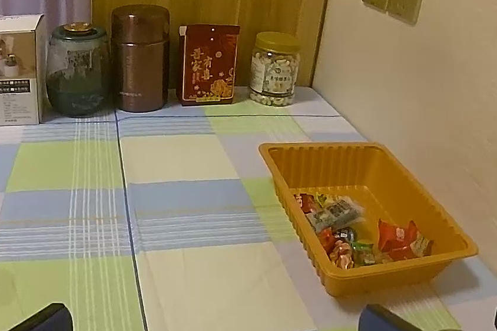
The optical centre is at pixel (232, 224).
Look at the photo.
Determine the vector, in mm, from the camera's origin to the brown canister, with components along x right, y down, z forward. [-138, -265, 780]
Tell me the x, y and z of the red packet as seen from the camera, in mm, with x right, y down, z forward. [-11, -265, 825]
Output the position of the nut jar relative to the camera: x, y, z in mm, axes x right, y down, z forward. [123, -268, 859]
